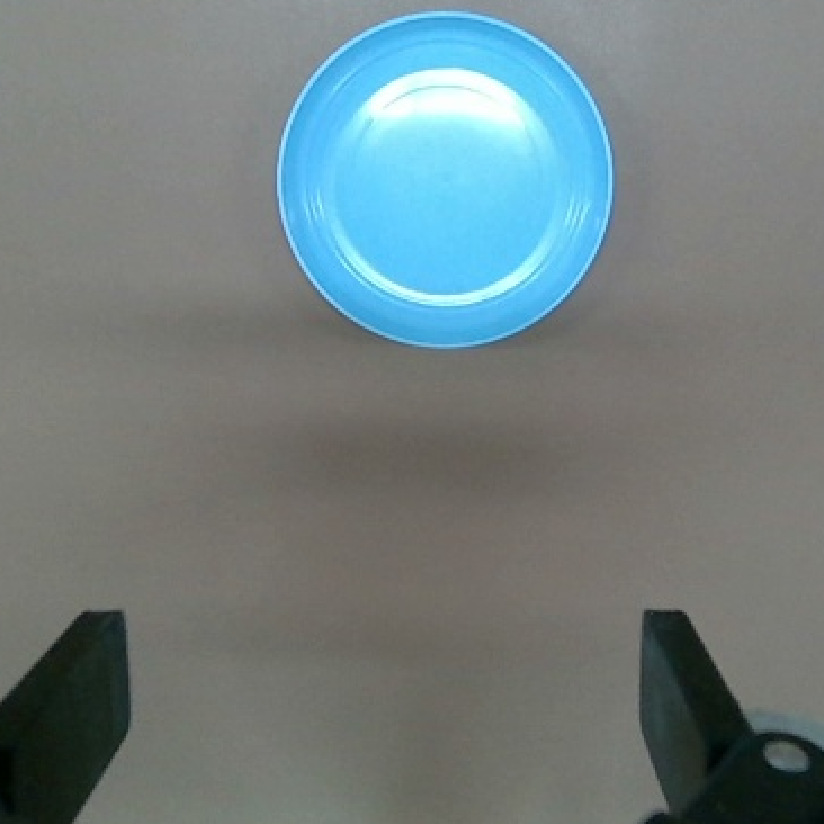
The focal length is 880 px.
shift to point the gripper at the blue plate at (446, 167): 0.5 inches right, then 4.3 inches up
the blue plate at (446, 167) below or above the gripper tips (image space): above
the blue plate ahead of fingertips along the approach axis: 14.8 inches
